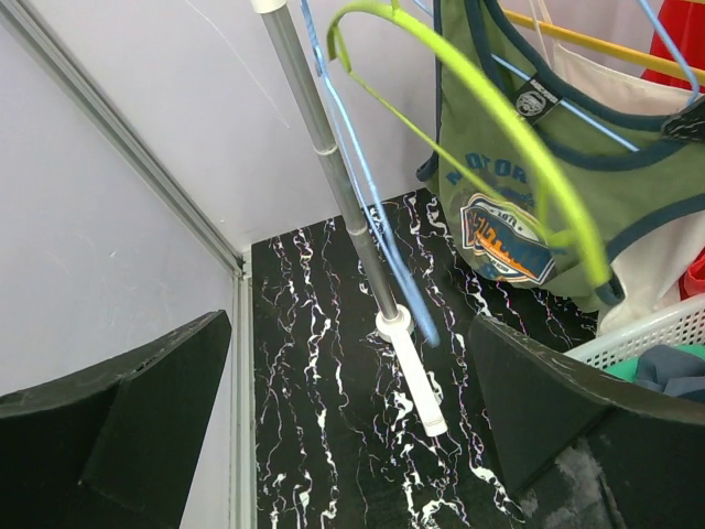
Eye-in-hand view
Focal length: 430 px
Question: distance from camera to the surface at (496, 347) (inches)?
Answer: The surface at (496, 347) sits about 4.8 in away.

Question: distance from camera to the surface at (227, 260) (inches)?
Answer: The surface at (227, 260) sits about 35.0 in away.

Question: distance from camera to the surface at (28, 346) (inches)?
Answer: The surface at (28, 346) sits about 16.4 in away.

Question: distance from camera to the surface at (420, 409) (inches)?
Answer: The surface at (420, 409) sits about 23.5 in away.

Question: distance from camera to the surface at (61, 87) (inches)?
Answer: The surface at (61, 87) sits about 22.2 in away.

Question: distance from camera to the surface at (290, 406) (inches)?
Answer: The surface at (290, 406) sits about 26.7 in away.

